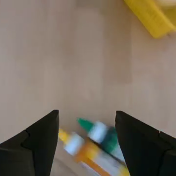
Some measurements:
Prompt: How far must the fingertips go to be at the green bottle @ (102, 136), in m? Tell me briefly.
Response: About 0.115m from the green bottle @ (102, 136).

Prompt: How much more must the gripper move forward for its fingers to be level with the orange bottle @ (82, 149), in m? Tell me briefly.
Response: 0.071m.

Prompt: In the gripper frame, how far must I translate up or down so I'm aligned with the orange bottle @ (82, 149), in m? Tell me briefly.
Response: Just 0.090m down.

